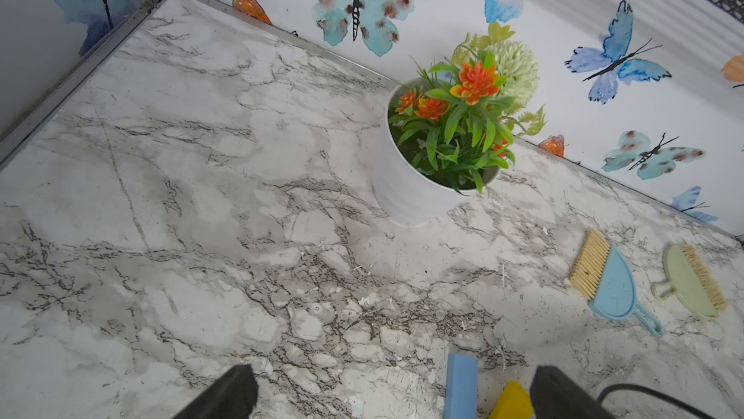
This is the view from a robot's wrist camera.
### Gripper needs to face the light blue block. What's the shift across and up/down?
right by 2.8 in, then down by 7.4 in

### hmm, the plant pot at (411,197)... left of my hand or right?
right

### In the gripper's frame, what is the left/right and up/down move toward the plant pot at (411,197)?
right by 0.8 in, then down by 1.1 in

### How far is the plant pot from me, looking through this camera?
11.3 in

